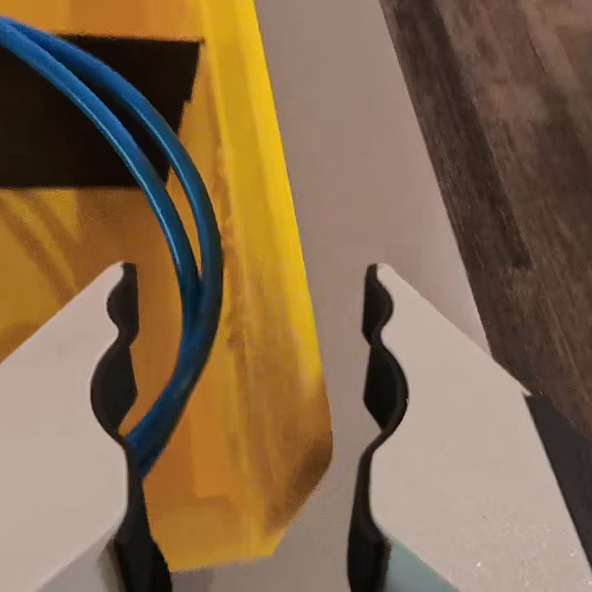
Q1. Which is farther from the spot the photo was taken from, the spot at (236,435) or the spot at (553,424)? Reply in plain English.
A1. Probably the spot at (236,435).

Q2. Let me know how far beyond the spot at (42,56) the spot at (431,21) sits along the viewing direction. No need to be exact. Reply in plain English.
A2. Depth difference is 136 cm.

Q3. Which is farther away in this picture, the spot at (122,341) or the spot at (320,506)? Reply in plain English.
A3. The spot at (320,506) is more distant.

Q4. What's the z-distance of the spot at (82,457) from the camera? No need to be exact. Reply in plain English.
A4. Around 8 cm.

